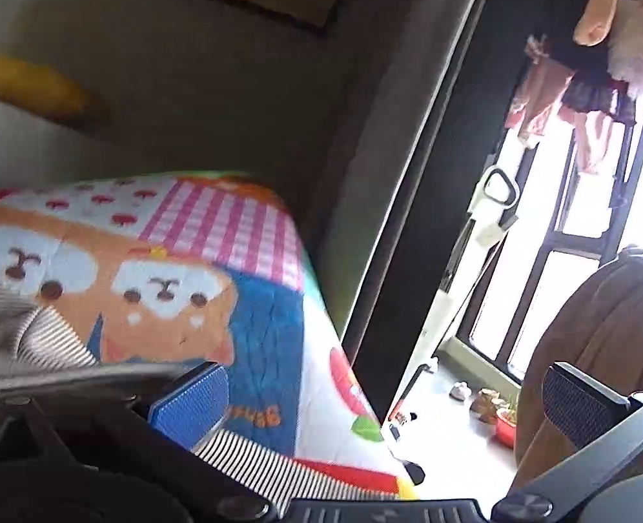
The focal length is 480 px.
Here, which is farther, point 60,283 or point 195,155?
point 195,155

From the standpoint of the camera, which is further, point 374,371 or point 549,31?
point 549,31

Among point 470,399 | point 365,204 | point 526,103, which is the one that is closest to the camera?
point 365,204

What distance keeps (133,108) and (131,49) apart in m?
0.183

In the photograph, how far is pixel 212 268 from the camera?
0.513 metres

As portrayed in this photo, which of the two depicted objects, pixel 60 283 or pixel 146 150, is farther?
pixel 146 150

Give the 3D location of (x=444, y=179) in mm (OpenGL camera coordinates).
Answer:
(279, 188, -1066)

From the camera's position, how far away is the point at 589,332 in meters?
0.820

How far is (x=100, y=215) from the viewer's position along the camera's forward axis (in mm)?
527

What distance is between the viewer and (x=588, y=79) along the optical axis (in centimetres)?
190.9

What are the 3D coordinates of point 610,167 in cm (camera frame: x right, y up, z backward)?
(166.9, 55.2, -240.5)

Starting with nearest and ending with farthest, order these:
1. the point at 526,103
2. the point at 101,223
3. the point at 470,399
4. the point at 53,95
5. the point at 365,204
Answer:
the point at 101,223 < the point at 365,204 < the point at 53,95 < the point at 526,103 < the point at 470,399

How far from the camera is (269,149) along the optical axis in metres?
1.310

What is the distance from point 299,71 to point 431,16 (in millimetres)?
742

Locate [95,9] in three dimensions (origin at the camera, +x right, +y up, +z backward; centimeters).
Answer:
(-71.3, 75.1, -120.7)

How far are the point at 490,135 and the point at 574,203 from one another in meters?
2.128

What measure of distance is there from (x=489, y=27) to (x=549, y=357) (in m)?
0.764

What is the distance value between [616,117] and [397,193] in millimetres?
1978

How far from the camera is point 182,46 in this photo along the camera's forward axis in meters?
1.257

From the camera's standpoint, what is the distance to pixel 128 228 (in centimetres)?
52.0

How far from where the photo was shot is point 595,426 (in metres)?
0.093

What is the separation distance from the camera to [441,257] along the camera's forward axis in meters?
1.096

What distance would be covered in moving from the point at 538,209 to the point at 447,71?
2796 millimetres
